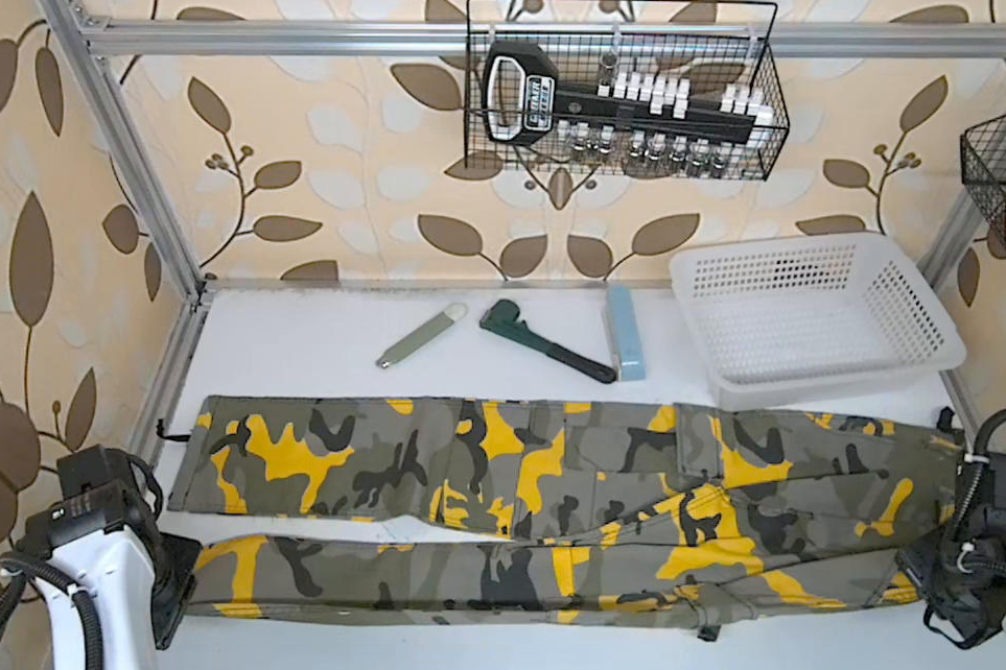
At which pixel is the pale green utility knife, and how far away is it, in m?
(419, 336), 1.164 m
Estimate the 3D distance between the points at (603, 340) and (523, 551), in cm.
37.3
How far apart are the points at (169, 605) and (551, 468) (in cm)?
48.7
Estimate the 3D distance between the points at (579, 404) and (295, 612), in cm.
47.7
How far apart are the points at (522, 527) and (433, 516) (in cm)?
11.5
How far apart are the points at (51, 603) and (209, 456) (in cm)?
54.2
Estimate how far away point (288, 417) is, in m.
1.068
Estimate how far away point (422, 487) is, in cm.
97.9
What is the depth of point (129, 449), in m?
1.098
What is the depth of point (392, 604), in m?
0.884
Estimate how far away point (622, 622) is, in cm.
80.0
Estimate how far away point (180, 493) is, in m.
0.990
